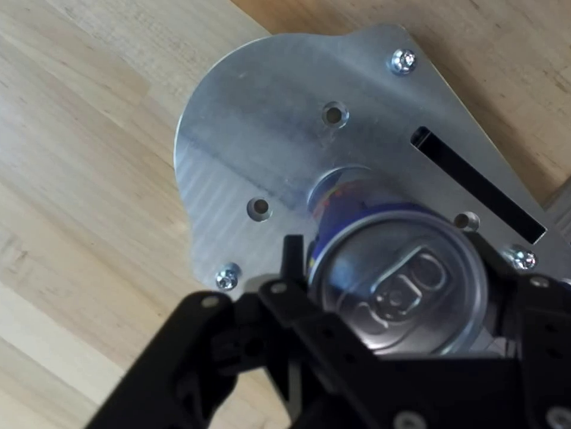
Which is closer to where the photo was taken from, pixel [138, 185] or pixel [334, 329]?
That's pixel [334, 329].
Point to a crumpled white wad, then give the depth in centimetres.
I can't find the crumpled white wad in this picture.
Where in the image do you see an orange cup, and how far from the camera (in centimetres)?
There isn't an orange cup in this view.
